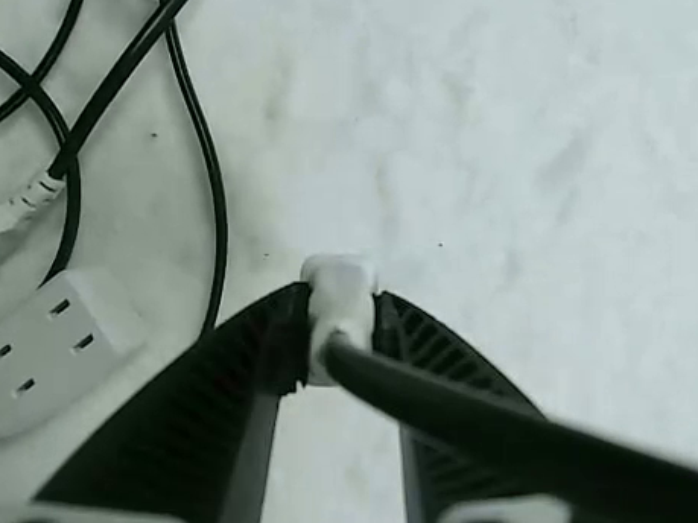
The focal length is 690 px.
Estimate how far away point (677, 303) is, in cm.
19.6
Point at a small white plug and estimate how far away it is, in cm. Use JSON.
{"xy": [338, 289], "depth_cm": 13.3}
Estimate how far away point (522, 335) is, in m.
0.20
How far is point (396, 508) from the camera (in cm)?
20.0
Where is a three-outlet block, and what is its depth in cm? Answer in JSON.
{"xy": [46, 351], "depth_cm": 20.0}
